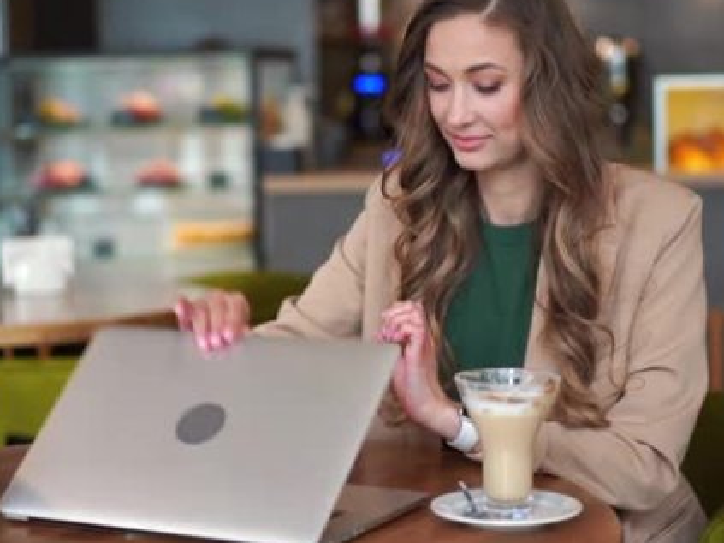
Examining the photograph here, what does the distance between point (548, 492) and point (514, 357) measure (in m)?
0.51

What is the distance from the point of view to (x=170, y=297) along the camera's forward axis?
4319mm

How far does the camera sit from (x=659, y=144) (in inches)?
319

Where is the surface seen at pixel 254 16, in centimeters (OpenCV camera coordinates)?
(-46, -108, 787)

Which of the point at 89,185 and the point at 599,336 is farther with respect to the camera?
the point at 89,185

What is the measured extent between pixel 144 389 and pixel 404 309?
1.08 ft

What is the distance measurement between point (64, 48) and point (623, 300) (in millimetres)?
5639

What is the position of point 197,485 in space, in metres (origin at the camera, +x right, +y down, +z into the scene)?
(-0.16, 0.21, 1.84)

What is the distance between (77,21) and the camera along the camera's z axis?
7838 mm

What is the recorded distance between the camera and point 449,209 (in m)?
2.54

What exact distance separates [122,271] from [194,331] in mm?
3189

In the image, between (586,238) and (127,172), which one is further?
(127,172)

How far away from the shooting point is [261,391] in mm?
1885

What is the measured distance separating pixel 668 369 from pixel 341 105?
20.5ft

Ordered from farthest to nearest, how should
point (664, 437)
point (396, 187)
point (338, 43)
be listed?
point (338, 43), point (396, 187), point (664, 437)

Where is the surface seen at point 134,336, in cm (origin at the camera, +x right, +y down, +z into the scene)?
(-25, 7, 202)

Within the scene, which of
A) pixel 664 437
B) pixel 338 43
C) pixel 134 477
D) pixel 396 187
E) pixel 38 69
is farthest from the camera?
pixel 338 43

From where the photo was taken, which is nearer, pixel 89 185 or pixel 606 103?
pixel 606 103

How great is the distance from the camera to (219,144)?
6.74 m

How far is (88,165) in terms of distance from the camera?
6.95 m

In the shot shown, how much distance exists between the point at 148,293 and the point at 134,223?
2514mm

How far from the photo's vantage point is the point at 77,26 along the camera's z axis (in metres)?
7.84

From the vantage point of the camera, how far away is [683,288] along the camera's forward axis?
92.8 inches
